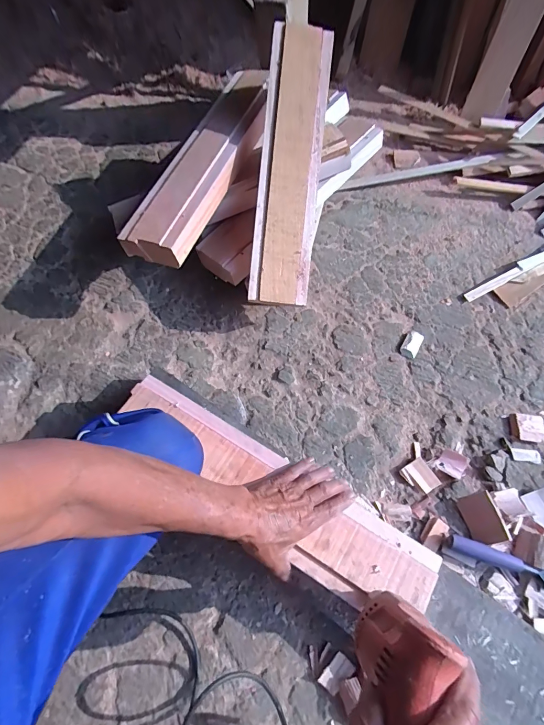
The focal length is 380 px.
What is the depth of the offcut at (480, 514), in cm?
61.8
